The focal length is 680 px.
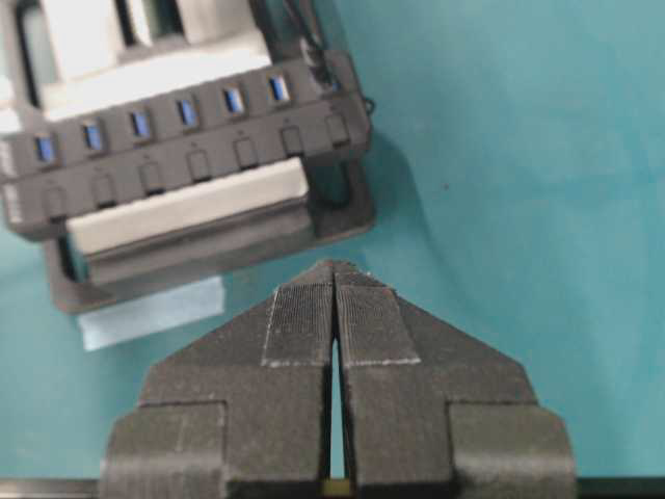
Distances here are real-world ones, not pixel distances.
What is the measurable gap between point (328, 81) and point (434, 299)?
117 millimetres

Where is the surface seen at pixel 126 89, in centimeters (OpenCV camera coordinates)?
(-9.0, -7.5, 29.9)

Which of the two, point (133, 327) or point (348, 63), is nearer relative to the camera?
point (348, 63)

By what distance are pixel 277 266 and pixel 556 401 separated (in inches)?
5.88

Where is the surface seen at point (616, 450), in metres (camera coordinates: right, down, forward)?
(0.136, 0.090, 0.318)

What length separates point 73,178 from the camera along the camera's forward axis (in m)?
0.288

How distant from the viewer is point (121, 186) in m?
0.288

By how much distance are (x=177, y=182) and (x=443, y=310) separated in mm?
141

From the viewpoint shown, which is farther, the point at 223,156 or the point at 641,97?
the point at 641,97

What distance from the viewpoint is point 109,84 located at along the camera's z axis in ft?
0.982

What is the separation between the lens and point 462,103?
1.163 ft

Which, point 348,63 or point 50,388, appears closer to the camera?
point 348,63

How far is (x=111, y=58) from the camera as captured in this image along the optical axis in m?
0.329

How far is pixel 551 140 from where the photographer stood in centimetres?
35.0

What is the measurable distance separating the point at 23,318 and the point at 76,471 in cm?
7.9

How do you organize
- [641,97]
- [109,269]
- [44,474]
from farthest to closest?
[641,97]
[44,474]
[109,269]

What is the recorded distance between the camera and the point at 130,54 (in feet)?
1.014

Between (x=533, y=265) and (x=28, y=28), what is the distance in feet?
0.974

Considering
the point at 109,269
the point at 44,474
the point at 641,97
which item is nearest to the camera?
the point at 109,269

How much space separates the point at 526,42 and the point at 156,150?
20.5cm

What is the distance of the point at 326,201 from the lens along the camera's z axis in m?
0.341

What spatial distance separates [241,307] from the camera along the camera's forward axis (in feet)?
1.094

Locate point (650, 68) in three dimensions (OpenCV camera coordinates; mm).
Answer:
(171, -101, 357)
